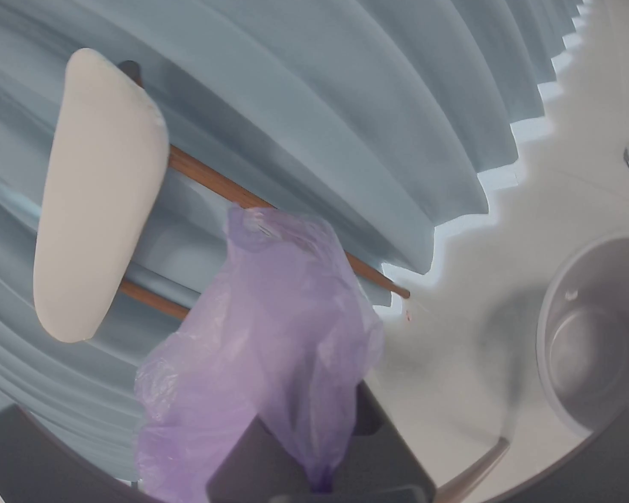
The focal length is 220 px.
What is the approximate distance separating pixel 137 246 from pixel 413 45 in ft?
2.164

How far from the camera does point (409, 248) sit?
18.47 inches

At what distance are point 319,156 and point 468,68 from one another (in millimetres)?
360

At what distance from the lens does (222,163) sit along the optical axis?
361 millimetres

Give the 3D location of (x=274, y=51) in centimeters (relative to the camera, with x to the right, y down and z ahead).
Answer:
(-6.4, -31.3, 26.3)

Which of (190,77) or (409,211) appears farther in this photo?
(409,211)

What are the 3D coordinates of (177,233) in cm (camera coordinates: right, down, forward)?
(-27.6, -3.4, 40.0)

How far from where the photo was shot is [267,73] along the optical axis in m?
0.263

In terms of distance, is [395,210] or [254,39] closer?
[254,39]

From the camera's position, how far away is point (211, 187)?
288 mm

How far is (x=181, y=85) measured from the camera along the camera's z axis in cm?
21.9

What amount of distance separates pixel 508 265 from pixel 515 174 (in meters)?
0.266

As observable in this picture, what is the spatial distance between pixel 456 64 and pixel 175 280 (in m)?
0.717

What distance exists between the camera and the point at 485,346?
372 mm

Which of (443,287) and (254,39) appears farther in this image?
(443,287)

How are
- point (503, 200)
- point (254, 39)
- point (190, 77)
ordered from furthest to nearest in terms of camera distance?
point (503, 200) → point (254, 39) → point (190, 77)

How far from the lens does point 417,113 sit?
309mm

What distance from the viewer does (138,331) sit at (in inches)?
16.58

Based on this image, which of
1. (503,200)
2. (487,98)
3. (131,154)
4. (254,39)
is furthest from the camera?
(503,200)

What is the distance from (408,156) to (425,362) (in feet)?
1.499

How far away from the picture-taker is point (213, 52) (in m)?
0.208

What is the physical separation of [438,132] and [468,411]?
0.540 metres

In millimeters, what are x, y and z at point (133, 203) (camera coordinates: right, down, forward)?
(-234, -58, 232)
